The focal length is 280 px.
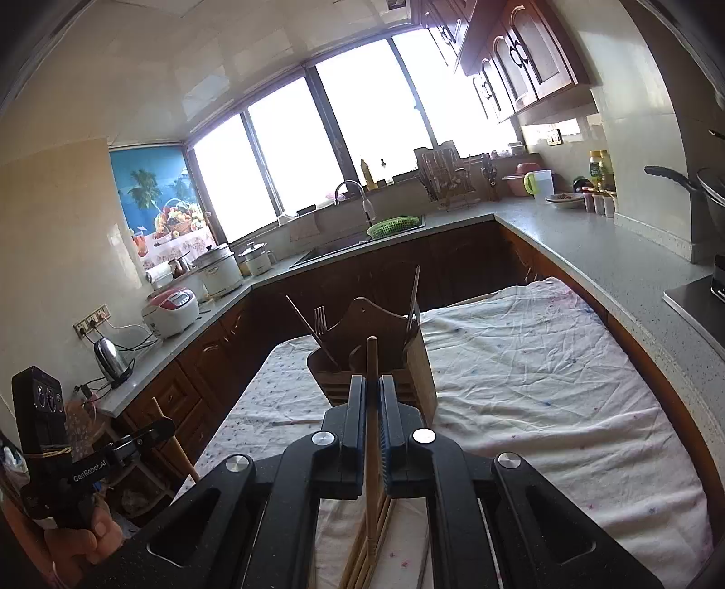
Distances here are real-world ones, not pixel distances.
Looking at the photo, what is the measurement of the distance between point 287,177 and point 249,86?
917mm

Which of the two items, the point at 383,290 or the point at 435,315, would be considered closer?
the point at 435,315

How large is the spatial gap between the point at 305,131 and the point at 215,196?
1035 millimetres

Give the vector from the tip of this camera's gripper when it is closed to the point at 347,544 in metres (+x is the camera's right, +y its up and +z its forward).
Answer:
(-0.025, -0.228, 0.104)

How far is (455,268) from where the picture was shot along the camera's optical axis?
1332mm

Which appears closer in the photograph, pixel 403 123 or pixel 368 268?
pixel 368 268

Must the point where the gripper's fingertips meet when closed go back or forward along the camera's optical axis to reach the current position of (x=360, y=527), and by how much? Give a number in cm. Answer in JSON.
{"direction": "forward", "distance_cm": 12.1}

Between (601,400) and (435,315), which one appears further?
(435,315)

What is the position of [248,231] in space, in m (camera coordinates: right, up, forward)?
(-1.067, 0.700, 2.251)

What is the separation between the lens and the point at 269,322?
1.706 metres

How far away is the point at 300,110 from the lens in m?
1.710

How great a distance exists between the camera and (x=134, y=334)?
1.205 meters

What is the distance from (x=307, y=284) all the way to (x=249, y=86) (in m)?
1.766

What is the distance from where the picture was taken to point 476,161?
4.674 ft

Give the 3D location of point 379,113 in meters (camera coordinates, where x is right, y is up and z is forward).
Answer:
(0.079, 1.420, 1.645)

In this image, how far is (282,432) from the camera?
0.446 m

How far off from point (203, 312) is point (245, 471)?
162.2 centimetres

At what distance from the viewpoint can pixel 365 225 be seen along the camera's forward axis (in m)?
1.820

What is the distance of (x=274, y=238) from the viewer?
202.7 cm

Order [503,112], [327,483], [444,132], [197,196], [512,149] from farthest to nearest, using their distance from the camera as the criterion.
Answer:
1. [197,196]
2. [444,132]
3. [512,149]
4. [503,112]
5. [327,483]

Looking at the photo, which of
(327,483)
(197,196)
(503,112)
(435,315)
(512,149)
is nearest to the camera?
(327,483)

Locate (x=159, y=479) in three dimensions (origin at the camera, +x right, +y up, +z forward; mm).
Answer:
(-888, -719, 770)

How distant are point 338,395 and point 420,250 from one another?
3.517ft

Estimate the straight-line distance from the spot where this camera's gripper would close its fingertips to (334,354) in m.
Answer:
0.272

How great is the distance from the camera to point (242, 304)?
150.5 cm

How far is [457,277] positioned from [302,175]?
1.445 metres

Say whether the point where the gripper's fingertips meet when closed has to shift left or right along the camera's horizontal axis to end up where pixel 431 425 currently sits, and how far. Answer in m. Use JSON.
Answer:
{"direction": "right", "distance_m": 0.087}
